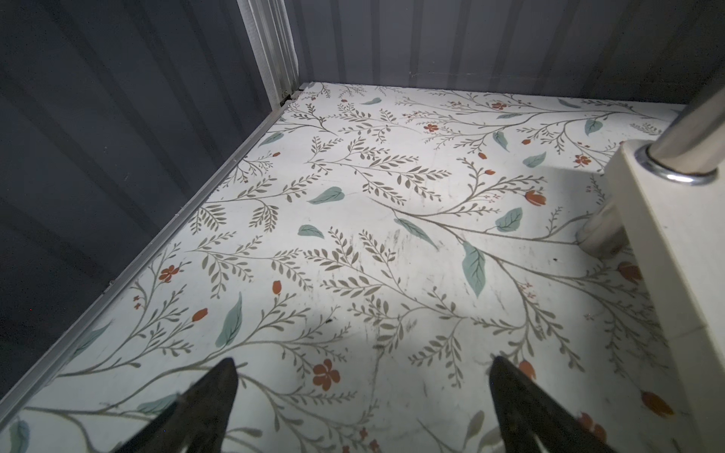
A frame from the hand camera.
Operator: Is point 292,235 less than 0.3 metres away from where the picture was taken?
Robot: yes
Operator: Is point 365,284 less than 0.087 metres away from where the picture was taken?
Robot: no
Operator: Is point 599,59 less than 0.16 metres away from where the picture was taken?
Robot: no
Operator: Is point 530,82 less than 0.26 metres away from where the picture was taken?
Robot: no
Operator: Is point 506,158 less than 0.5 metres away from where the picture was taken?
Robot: yes
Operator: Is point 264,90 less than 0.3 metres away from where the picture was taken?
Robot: no
